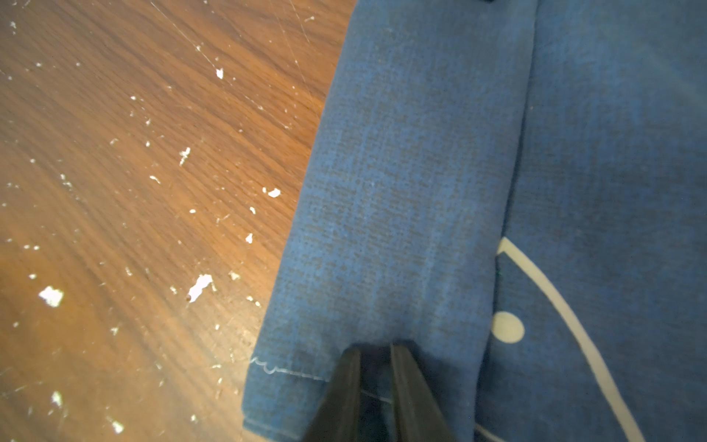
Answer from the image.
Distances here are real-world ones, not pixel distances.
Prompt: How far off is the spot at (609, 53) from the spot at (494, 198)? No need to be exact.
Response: Roughly 3 inches

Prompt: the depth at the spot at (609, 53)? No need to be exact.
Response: Roughly 4 inches

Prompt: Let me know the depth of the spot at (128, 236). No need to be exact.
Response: Roughly 5 inches

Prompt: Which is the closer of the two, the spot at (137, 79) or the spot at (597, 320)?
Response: The spot at (597, 320)

